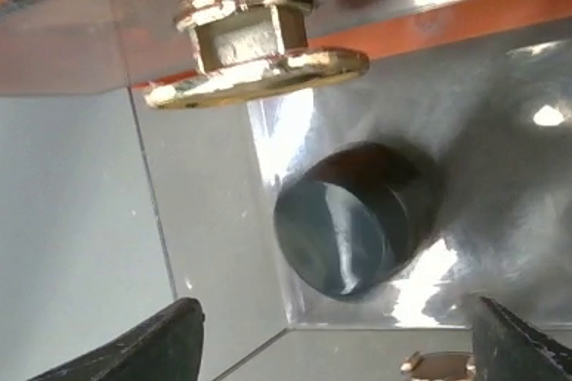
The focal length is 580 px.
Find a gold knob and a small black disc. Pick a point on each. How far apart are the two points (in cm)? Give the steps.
Gold knob: pixel (254, 58), depth ≈ 10.1 cm
Small black disc: pixel (352, 220), depth ≈ 14.3 cm
Difference in the image plane ≈ 3.2 cm
Depth difference = 14.3 − 10.1 = 4.2 cm
Straight-line distance = √(difference in the image plane² + depth difference²) = √(3.2² + 4.2²) = 5.3 cm
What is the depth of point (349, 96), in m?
0.217
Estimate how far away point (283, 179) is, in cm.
23.7
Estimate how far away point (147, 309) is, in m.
0.287
